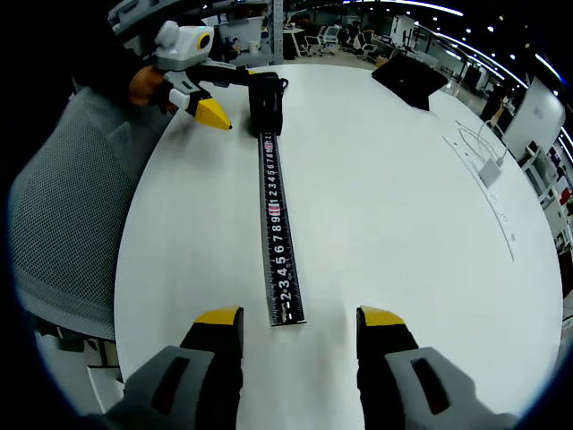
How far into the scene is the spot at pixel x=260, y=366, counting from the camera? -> 11.8 centimeters
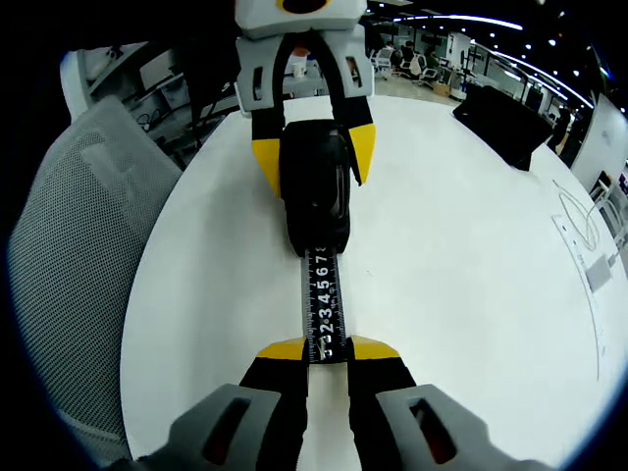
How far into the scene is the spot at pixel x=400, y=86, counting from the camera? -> 312.1 centimeters
